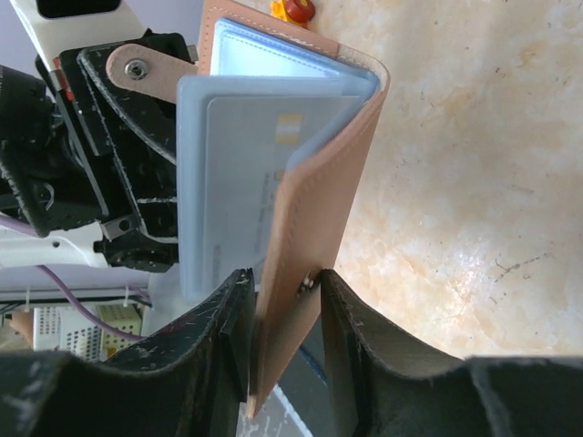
Where along the depth axis is the spot at (279, 99), counting from the camera (cm)? Answer in a sentence.
Answer:
The spot at (279, 99) lies at roughly 11.5 centimeters from the camera.
Estimate how far from the lens the spot at (305, 197) is. In cm, please. Answer in a sentence.
Answer:
From the lens, the spot at (305, 197) is about 10.4 centimeters away.
Please determine how far apart the spot at (219, 111) and the gold chip near (288, 129) are. In cm, please. Answer in a sentence.
Answer:
From the spot at (219, 111) to the gold chip near (288, 129) it is 2.3 centimeters.
in the picture how much farther away the spot at (531, 238) is than the gold chip near (288, 129)
In cm, please. Answer in a sentence.
Answer:
Subtracting the depth of the gold chip near (288, 129) from that of the spot at (531, 238) gives 8.7 centimeters.
Quick one: depth of the spot at (526, 275) (cm)? Answer in a sentence.
Answer:
From the viewpoint of this photo, the spot at (526, 275) is 21.1 centimeters away.
i need the depth for the spot at (77, 215)
In cm, please. Answer in a sentence.
Answer:
From where the picture was taken, the spot at (77, 215) is about 31.1 centimeters away.
